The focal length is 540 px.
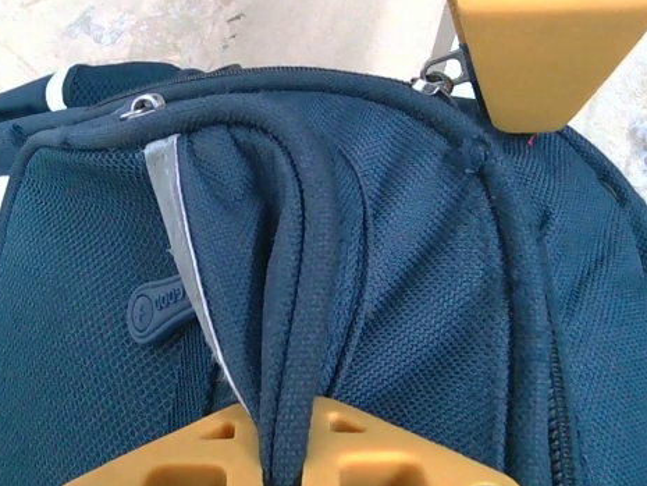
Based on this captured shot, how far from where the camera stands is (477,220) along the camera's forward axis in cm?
10.4

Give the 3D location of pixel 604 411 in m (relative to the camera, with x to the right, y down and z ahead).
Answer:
(0.052, 0.031, 0.107)

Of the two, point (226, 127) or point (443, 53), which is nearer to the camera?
point (226, 127)

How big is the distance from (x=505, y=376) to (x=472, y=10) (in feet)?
0.21

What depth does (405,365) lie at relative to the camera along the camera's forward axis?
95 millimetres

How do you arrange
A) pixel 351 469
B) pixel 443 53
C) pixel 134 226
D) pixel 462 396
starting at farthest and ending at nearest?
1. pixel 443 53
2. pixel 134 226
3. pixel 462 396
4. pixel 351 469

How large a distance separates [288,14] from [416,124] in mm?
281

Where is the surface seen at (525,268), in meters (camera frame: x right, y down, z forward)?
(0.035, 0.004, 0.098)

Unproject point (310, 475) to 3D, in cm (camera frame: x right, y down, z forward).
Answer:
(-0.2, 2.9, 6.7)

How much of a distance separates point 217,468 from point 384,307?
0.04 metres

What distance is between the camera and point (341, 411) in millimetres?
86

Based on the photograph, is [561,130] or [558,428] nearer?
[558,428]

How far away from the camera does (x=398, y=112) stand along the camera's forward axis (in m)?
0.12

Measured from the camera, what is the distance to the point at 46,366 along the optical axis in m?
0.12

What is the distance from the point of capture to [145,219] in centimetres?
11.8

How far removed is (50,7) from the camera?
1.370ft

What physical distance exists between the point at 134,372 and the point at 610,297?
0.10m

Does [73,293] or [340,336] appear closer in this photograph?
[340,336]

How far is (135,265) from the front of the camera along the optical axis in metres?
0.12

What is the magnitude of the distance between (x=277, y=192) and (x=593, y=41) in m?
0.06

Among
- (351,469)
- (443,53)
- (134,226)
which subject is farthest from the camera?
(443,53)

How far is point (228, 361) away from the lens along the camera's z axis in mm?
81
